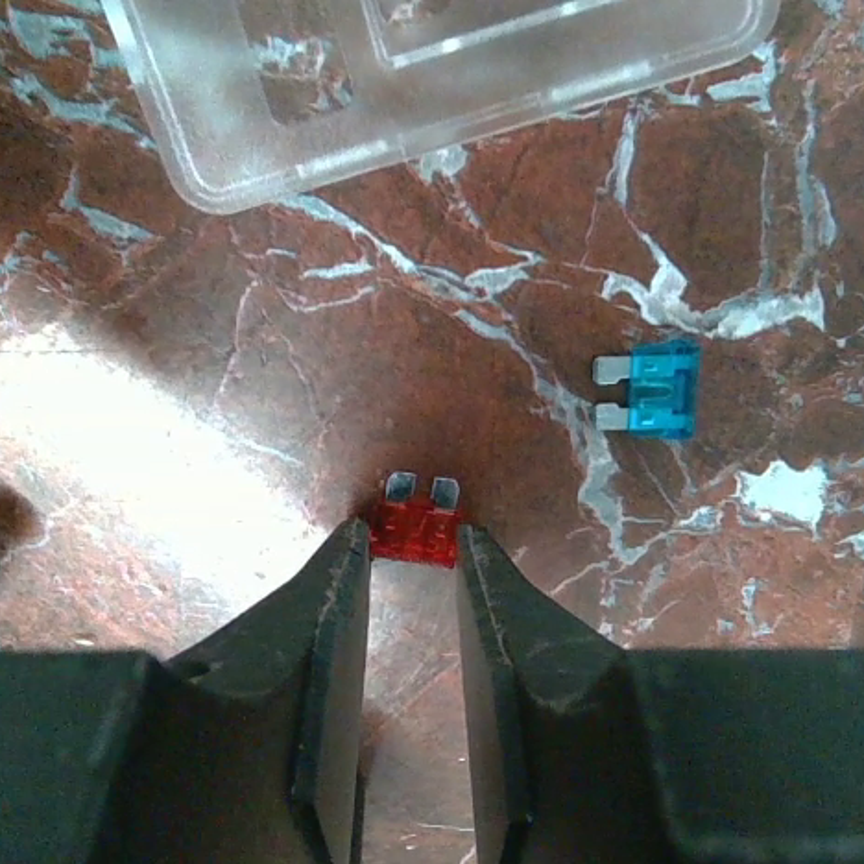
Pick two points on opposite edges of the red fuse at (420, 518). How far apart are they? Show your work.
Actual size ≈ 1.8 cm
Edges: (373, 512), (459, 524)
Size in pixels = √((459 − 373)² + (524 − 512)²) = 87 px
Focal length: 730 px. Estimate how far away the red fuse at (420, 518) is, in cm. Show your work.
Distance = focal length × actual size ÷ size in pixels = 730 × 1.8 ÷ 87 = 15.1 cm
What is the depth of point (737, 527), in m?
0.151
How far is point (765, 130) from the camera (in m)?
0.121
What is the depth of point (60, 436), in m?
0.142
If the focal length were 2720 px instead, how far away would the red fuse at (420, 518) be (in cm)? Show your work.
Distance = focal length × actual size ÷ size in pixels = 2720 × 1.8 ÷ 87 = 56.3 cm
